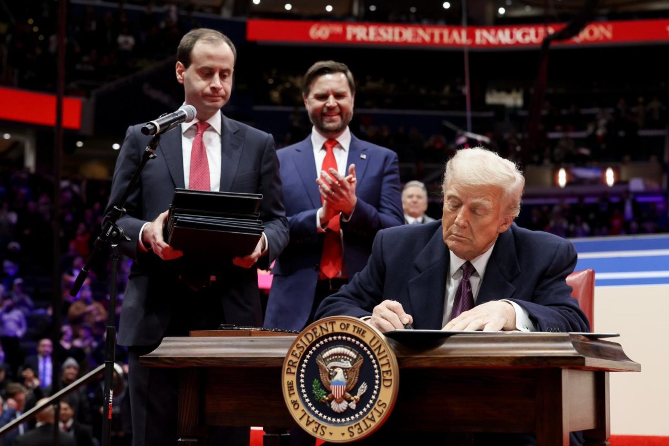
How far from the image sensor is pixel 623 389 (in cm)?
323

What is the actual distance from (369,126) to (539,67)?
8.23m

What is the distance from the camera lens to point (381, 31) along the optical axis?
1883 cm

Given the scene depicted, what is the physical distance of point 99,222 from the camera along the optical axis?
1332 cm

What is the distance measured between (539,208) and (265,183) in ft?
49.6

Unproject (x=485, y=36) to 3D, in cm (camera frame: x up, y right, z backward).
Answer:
(442, 358, -1902)

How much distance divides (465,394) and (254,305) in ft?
3.92

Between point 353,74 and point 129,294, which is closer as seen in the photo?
point 129,294

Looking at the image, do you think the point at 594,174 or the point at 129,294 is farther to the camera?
the point at 594,174

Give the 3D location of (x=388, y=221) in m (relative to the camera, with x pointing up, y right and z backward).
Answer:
(0.01, 0.20, -2.98)

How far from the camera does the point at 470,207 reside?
76.7 inches

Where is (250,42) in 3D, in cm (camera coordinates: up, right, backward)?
(430, -199, -1905)

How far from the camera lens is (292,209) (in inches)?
122

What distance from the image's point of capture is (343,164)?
3166 millimetres

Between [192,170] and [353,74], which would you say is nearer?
[192,170]

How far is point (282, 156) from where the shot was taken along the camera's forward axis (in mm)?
3221

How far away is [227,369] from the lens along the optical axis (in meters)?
1.58

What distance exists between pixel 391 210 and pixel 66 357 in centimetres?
633

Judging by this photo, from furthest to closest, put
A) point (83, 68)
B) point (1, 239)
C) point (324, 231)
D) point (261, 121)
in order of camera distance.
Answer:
point (261, 121) > point (83, 68) > point (1, 239) > point (324, 231)

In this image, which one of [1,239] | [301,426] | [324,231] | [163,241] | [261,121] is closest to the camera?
[301,426]

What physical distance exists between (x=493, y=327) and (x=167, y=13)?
54.3 feet

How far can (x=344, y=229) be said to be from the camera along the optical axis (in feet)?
9.59

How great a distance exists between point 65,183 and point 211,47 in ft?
39.7
